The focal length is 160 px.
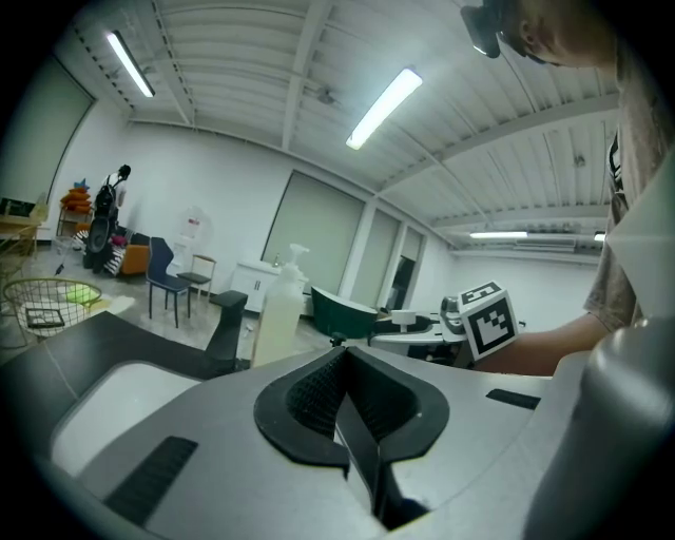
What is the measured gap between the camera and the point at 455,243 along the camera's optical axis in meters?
4.004

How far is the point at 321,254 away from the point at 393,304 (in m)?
2.211

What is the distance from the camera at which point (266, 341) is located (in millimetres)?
257

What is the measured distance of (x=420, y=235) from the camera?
388.3 centimetres

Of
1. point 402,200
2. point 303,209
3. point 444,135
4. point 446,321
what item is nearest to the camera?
point 446,321

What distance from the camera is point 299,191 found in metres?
2.721

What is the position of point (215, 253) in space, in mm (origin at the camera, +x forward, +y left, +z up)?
(2191, 2053, 253)

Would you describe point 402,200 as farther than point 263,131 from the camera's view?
Yes

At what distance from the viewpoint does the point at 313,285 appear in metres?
2.985

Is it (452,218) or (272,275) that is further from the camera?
(452,218)

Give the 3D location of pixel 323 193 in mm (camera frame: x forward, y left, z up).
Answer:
(2899, 366, 1464)

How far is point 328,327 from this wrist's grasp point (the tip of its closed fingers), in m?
2.501

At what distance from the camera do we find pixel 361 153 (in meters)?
2.224

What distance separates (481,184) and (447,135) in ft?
3.414

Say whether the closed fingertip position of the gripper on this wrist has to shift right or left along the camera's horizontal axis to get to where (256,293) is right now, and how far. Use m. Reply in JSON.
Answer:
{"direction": "left", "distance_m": 1.186}

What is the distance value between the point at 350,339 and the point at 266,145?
11.871ft

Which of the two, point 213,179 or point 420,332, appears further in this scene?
point 213,179

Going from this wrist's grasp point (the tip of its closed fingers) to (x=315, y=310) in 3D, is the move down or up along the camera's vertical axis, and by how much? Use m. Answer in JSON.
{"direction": "down", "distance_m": 0.608}

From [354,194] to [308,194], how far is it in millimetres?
953

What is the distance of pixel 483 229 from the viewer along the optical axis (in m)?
2.747

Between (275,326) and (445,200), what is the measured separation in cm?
354.4

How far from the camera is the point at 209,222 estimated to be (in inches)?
82.64

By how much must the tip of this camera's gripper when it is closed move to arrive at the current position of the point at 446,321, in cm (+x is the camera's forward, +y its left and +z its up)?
(7.9, -13.4, -1.7)

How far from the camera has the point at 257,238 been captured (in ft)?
8.125

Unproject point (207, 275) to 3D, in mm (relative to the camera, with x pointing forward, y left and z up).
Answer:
(1966, 2011, -99)

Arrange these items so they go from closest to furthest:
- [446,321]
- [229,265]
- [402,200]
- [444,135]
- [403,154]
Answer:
[446,321], [444,135], [403,154], [229,265], [402,200]

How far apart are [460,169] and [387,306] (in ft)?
10.313
